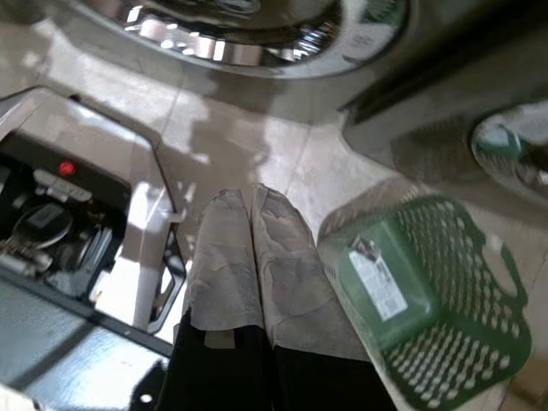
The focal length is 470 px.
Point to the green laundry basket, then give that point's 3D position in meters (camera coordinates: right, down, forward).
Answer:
[432,297], at (0.376, 0.223, 1.196)

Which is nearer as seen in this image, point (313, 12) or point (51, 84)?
point (313, 12)

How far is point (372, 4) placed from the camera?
1.707 ft

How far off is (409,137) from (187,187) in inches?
20.28

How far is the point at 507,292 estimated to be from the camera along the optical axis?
0.93 meters

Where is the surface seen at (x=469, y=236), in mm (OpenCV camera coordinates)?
(362, 58, 946)

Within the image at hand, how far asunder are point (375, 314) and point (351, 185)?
1.069 ft

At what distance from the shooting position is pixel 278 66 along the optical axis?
757 millimetres

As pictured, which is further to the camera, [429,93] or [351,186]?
[351,186]

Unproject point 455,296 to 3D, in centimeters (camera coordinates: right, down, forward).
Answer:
(40.1, 20.4, 111.8)

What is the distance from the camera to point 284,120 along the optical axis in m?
1.17

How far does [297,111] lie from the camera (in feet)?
3.49

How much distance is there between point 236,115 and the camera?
1159 millimetres

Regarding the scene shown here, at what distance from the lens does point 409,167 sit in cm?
112.2

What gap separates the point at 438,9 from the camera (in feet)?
1.63

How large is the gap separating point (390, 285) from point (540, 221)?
1.182 ft

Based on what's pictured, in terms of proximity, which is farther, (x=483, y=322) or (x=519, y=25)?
(x=483, y=322)

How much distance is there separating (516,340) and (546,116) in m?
0.53
